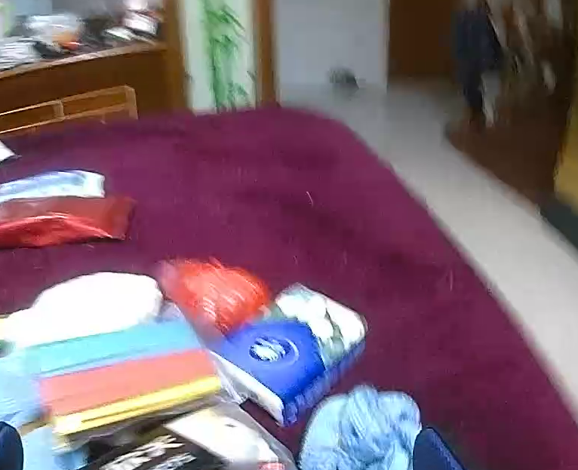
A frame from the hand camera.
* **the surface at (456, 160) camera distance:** 268.8 cm
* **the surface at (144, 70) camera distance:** 115.2 cm
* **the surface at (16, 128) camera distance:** 109.4 cm
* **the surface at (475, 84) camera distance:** 290.4 cm
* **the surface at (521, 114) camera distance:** 291.8 cm
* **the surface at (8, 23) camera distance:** 111.6 cm
